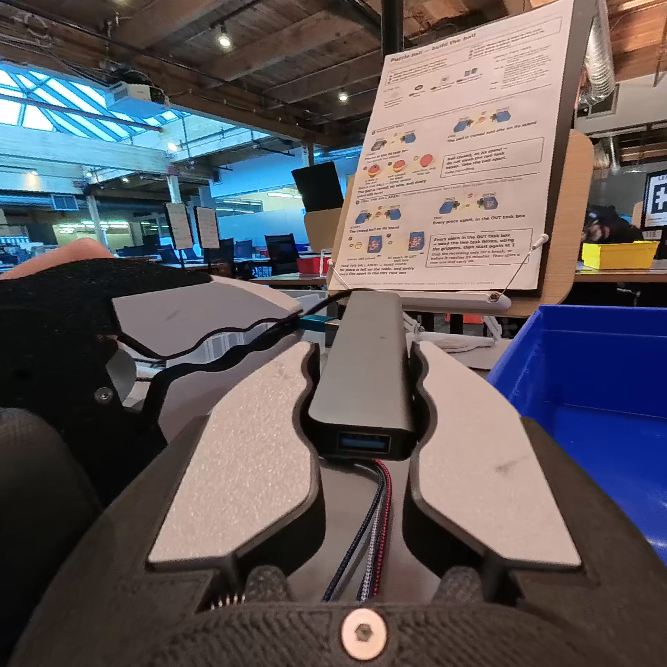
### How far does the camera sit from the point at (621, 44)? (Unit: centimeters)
503.9 cm

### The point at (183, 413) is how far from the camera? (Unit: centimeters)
16.4 cm

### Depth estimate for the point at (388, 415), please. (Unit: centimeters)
9.7 cm

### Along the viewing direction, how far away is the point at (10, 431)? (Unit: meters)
0.064 m

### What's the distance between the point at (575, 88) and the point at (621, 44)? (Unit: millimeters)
6653 mm

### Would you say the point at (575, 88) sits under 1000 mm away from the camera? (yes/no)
Yes

